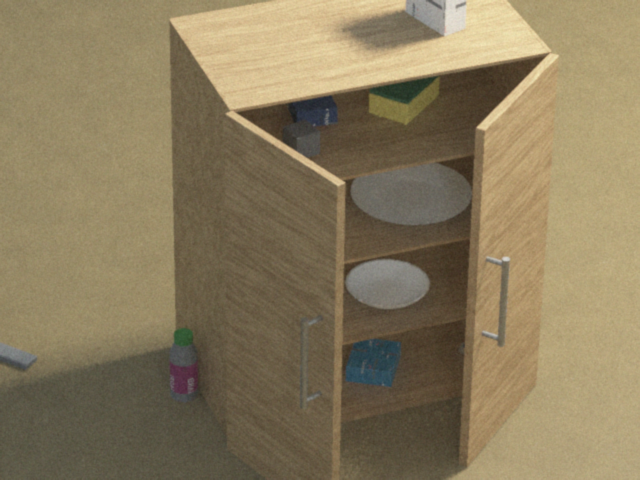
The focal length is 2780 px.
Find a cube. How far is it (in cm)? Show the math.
Position in the image: (302, 138)
Edges: (283, 139), (319, 139)
Size in the image = 319 − 283 = 36 px
Real size ≈ 5.2 cm
Distance = focal length × real size / size in the image = 2780 × 5.2 / 36 = 401.6 cm
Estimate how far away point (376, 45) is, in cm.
400.0
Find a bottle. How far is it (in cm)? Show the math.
Position in the image: (183, 366)
Edges: (170, 365), (197, 365)
Size in the image = 197 − 170 = 27 px
Real size ≈ 4.1 cm
Distance = focal length × real size / size in the image = 2780 × 4.1 / 27 = 422.1 cm
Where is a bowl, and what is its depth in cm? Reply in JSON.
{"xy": [387, 283], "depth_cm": 426.2}
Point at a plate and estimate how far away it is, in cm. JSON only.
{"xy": [413, 194], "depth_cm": 420.3}
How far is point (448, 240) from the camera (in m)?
4.108
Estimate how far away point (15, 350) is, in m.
4.348
